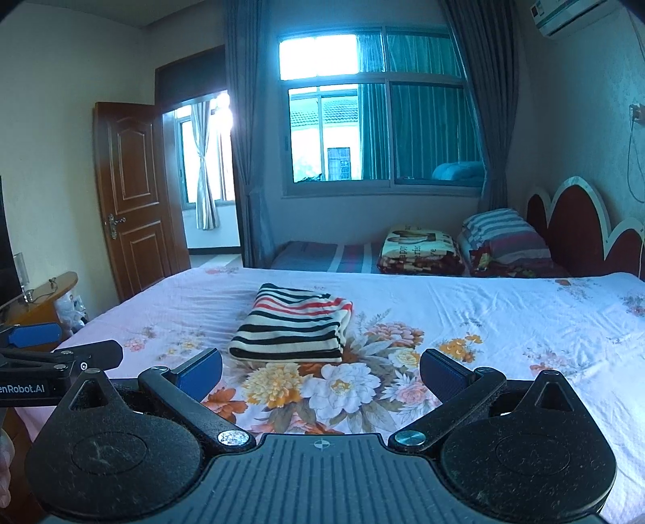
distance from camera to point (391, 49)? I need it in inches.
Point (391, 49) sits about 73.0 in away.
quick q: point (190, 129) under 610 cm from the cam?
yes
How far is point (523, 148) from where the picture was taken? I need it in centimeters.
Close to 183.8 cm.
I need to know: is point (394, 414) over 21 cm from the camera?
yes
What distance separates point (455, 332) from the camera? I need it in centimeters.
Approximately 62.5 cm.
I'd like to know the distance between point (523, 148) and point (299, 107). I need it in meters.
Roughly 1.871 m.
